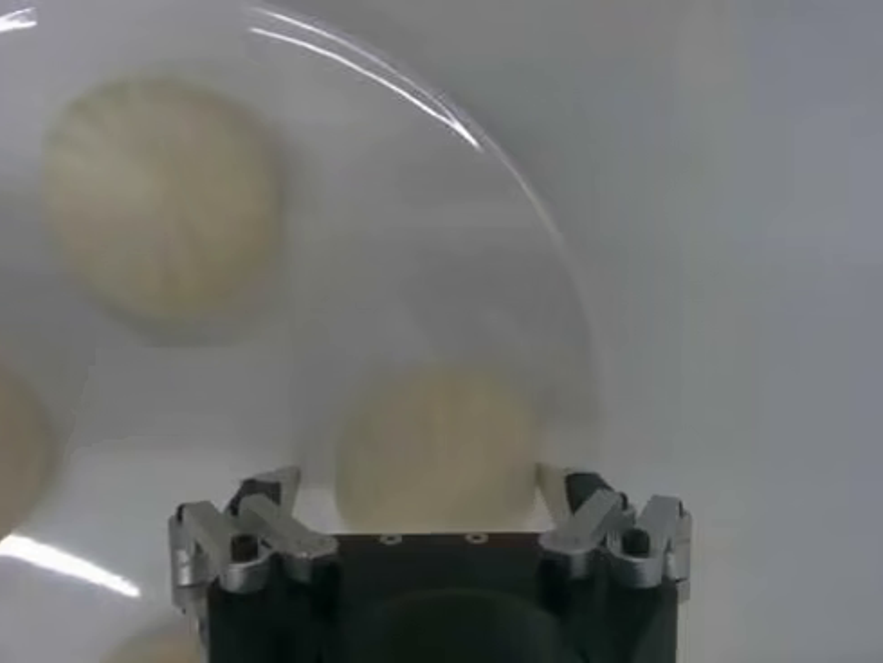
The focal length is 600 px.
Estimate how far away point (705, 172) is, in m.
0.271
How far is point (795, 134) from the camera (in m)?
0.283
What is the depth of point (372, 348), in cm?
24.6
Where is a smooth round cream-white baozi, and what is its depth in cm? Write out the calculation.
Pixel: (161, 179)
Opposite edges: (156, 79), (167, 322)
Size in the image = √((167 − 156)² + (322 − 79)²) = 243 px
Physical size ≈ 8.5 cm
Distance from the camera = focal length × physical size ÷ size in the image = 600 × 8.5 ÷ 243 = 21.0 cm
